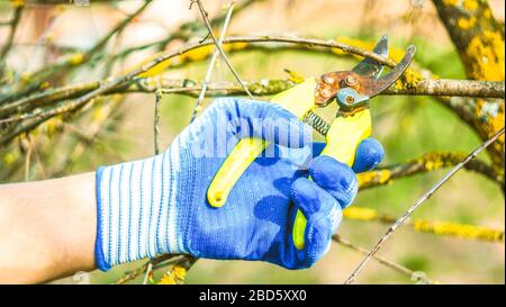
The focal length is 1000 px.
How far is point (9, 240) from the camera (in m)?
0.703
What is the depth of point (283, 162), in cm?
73.5
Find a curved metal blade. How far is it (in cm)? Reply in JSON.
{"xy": [390, 75], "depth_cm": 72.1}
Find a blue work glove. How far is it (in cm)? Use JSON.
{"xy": [251, 204], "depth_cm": 72.0}
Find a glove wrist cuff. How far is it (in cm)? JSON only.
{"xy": [137, 210], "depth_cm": 71.9}
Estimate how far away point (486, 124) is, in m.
0.832
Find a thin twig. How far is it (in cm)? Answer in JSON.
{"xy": [381, 260], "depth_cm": 80.2}
